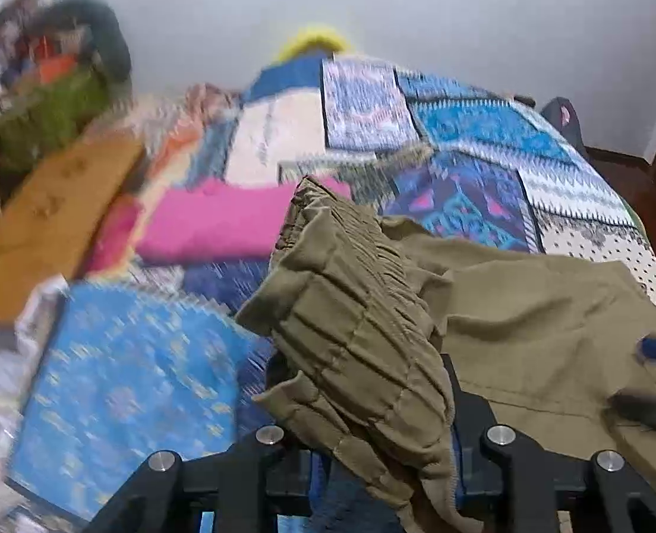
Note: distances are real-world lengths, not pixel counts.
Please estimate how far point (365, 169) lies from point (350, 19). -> 114.4cm
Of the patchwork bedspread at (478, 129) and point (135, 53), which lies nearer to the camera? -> The patchwork bedspread at (478, 129)
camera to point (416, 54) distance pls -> 138.4cm
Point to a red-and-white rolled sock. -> I can't tell, because I don't see any red-and-white rolled sock.
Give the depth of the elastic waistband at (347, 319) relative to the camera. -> 8.1cm
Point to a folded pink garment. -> (217, 219)
